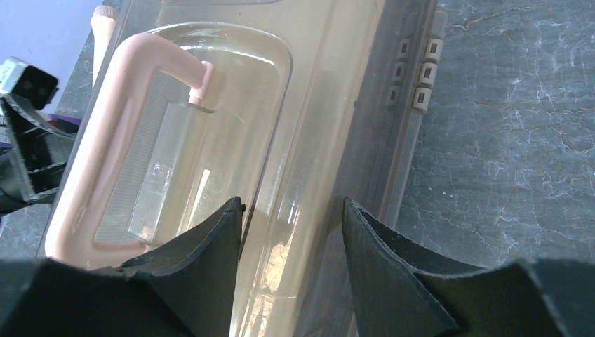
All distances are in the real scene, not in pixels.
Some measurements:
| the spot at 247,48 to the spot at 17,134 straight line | 23.4 cm |
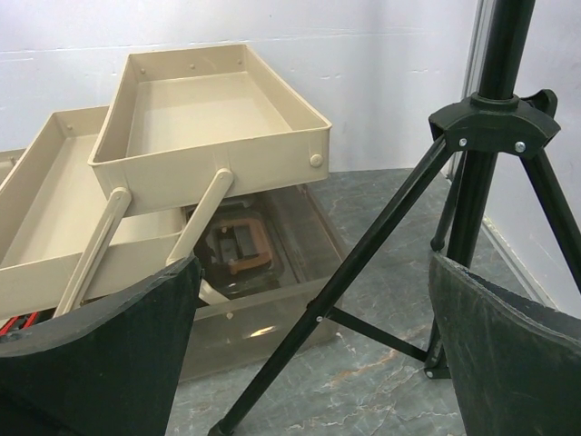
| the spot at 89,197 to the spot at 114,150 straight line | 14.3 cm |
